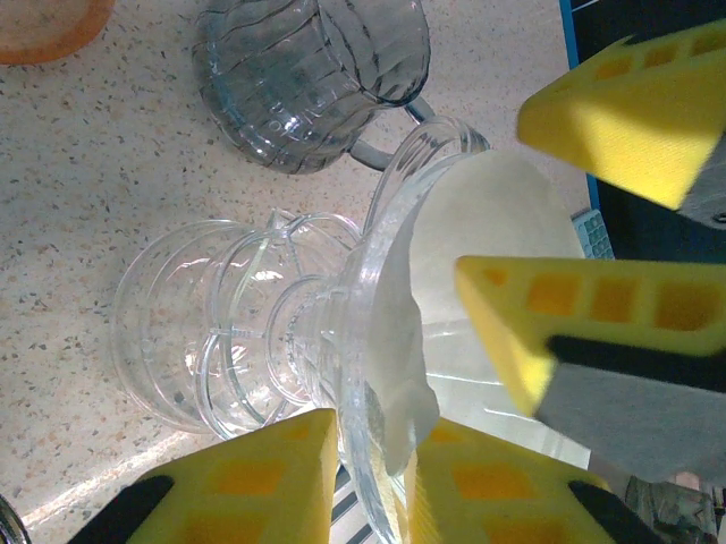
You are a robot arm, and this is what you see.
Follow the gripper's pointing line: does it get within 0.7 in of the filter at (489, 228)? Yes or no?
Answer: No.
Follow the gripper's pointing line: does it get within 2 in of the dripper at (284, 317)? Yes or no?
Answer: No.
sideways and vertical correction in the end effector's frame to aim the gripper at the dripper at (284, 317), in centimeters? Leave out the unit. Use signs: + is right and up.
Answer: [-5.2, -7.3]
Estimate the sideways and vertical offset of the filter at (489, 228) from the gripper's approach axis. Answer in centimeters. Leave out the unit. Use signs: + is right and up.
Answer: [3.6, 2.3]
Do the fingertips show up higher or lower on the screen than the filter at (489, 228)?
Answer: Lower.
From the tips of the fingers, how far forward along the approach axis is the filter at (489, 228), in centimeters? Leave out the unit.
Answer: 5.9
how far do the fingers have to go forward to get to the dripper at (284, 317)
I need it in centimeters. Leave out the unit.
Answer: 15.6
